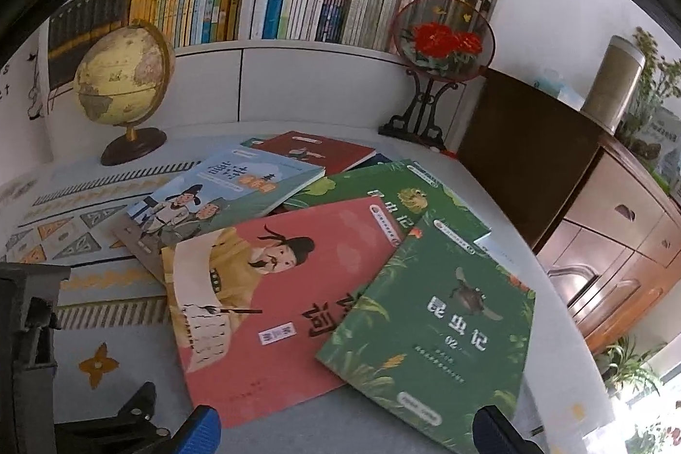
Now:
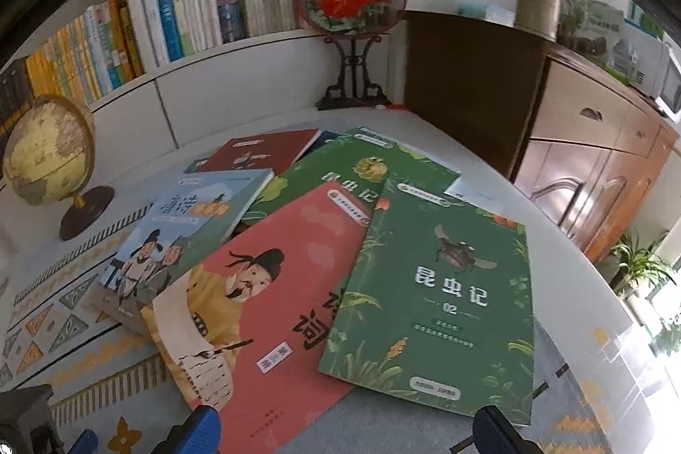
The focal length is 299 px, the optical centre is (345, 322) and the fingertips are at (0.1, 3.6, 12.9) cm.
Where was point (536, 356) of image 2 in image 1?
[517, 410]
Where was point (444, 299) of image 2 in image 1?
[448, 333]
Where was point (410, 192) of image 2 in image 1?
[443, 231]
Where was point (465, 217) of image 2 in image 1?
[485, 268]
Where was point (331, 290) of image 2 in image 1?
[348, 291]
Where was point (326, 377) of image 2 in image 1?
[321, 367]
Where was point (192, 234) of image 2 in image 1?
[232, 199]
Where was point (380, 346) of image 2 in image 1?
[379, 354]
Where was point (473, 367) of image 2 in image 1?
[458, 400]
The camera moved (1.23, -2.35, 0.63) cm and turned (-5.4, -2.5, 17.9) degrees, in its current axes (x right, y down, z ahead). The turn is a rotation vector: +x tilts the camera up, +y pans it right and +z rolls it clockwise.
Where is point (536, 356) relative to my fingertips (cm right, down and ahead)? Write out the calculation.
Match in image 1: (517, 410)
Lens distortion: noticeable, but triangulation still works here
With the camera's turn undone = (517, 410) rotated by (5.4, 2.5, -17.9) degrees = (547, 323)
Disparity in y = 323 − 356 = -33 px
Pixels from centre = 323 − 322 = 1 px
Depth = (focal length × move down − pixels from centre × move ahead) / disparity = (299 × (-2.35) − 1 × 0.63) / (-33) = (-702.65 − 0.63) / (-33) = -703.28 / (-33) = 21.3 cm
Right of the camera ≈ 16.0 cm
Down from the camera ≈ 2.9 cm
From the fingertips = (right, down, depth) − fingertips = (16.0, 2.9, 21.3) − (0.1, 3.6, 12.9) = (15.9, -0.7, 8.4) cm
If I closed now, would that point be between the fingertips? no
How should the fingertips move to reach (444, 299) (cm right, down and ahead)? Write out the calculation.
Match in image 1: (448, 333)
Lens distortion: small
With the camera's turn undone = (448, 333) rotated by (5.4, 2.5, -17.9) degrees = (457, 270)
Disparity in y = 270 − 299 = -29 px
Pixels from centre = 270 − 322 = -52 px
Depth = (focal length × move down − pixels from centre × move ahead) / disparity = (299 × (-2.35) − (-52) × 0.63) / (-29) = (-702.65 − (-32.76)) / (-29) = -669.89 / (-29) = 23.1 cm
Right of the camera ≈ 8.0 cm
Down from the camera ≈ -1.8 cm
From the fingertips = (right, down, depth) − fingertips = (8.0, -1.8, 23.1) − (0.1, 3.6, 12.9) = (7.9, -5.4, 10.2) cm
If I closed now, would that point be between the fingertips? no
